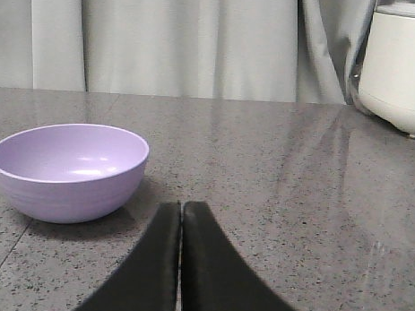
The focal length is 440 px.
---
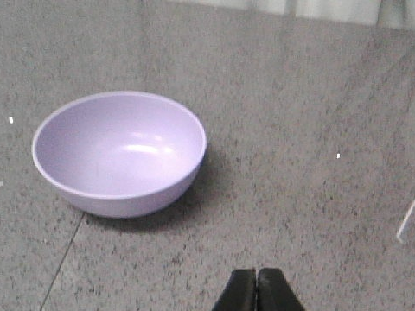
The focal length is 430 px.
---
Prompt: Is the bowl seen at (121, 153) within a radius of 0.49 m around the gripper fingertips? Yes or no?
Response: yes

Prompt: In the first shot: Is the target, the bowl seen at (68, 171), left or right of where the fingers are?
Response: I'd say left.

